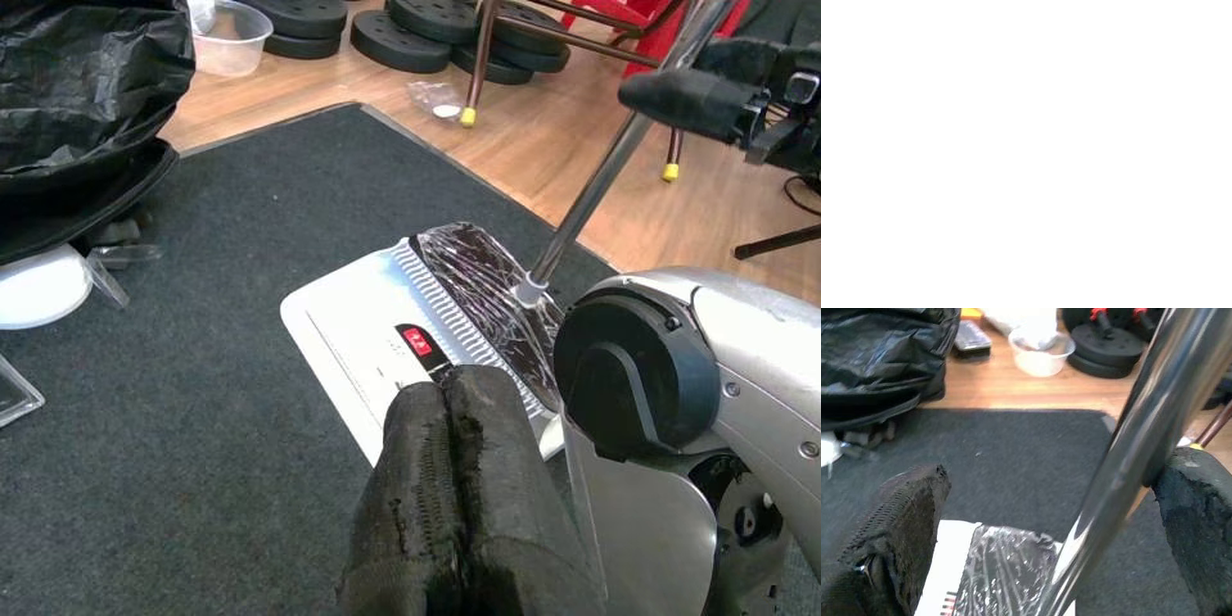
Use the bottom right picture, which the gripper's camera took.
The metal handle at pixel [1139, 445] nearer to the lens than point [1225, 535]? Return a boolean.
false
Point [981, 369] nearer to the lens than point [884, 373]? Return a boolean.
false
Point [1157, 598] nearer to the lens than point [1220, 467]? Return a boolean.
false
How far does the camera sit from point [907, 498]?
The depth is 7.3 cm.
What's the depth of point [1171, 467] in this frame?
Approximately 8.5 cm.
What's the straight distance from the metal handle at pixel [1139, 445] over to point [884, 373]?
I get 45.8 cm.
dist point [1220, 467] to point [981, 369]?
roughly 73.4 cm
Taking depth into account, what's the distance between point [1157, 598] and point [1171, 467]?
About 40.3 cm.
